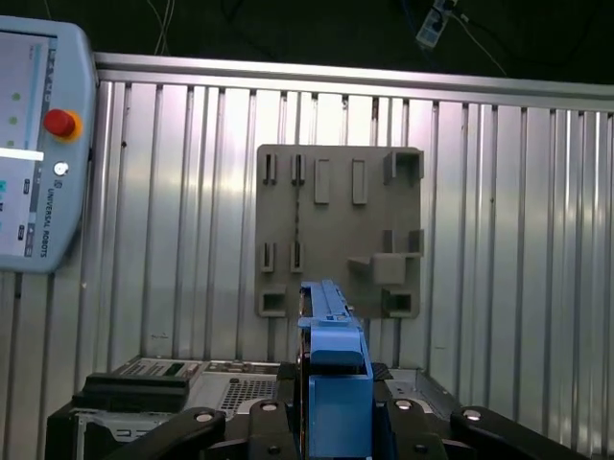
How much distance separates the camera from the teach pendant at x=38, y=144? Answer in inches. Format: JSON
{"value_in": 17.4}
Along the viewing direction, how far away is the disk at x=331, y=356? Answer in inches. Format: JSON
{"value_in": 4.9}
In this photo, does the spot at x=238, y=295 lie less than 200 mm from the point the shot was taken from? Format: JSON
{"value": false}
